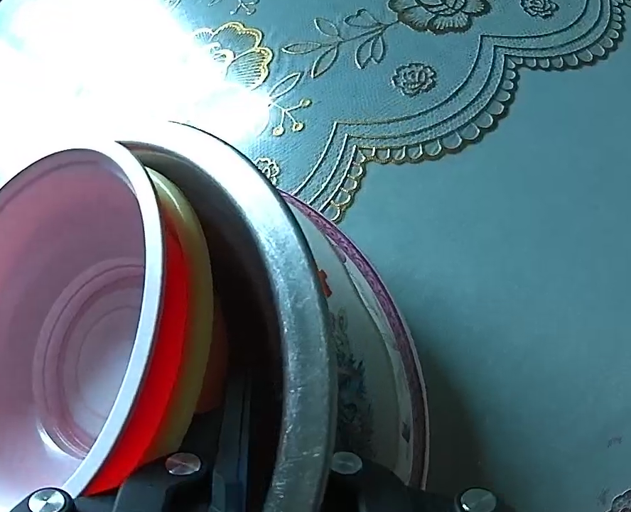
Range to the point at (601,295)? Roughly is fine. 14 cm
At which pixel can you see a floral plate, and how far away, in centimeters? (381,355), 11 cm
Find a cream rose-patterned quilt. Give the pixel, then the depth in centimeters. The camera can't see the cream rose-patterned quilt from here.
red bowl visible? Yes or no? Yes
